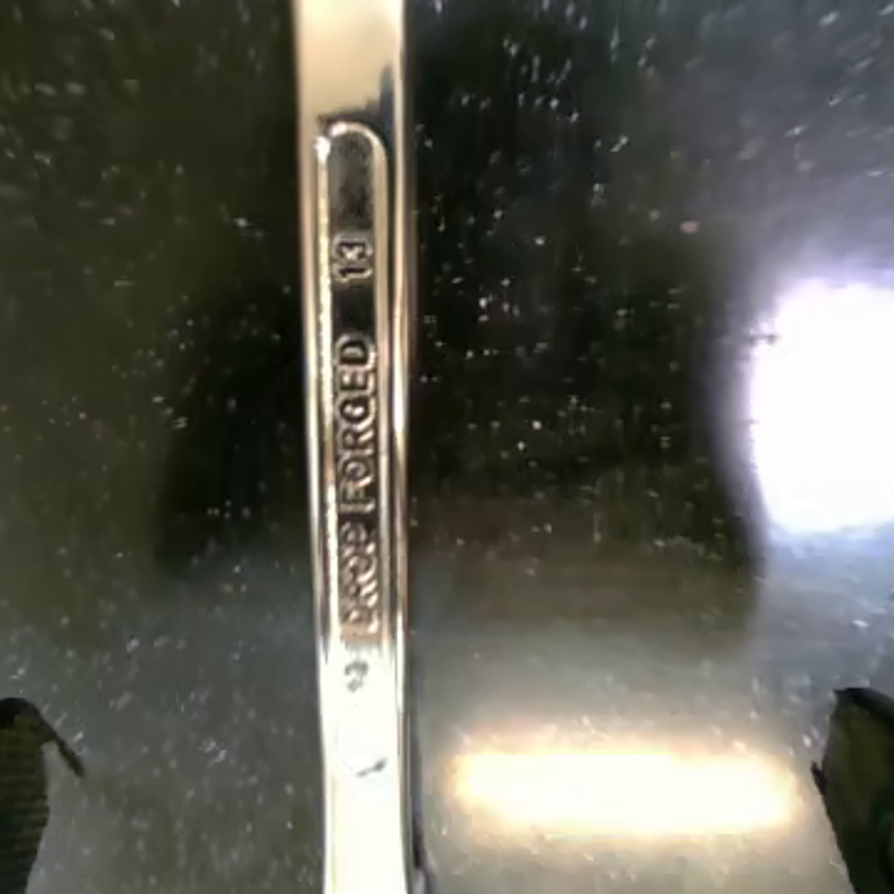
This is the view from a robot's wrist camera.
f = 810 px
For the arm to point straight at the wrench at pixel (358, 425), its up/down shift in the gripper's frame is 0.030 m up.
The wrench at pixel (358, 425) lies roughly 0.041 m from the fingertips.
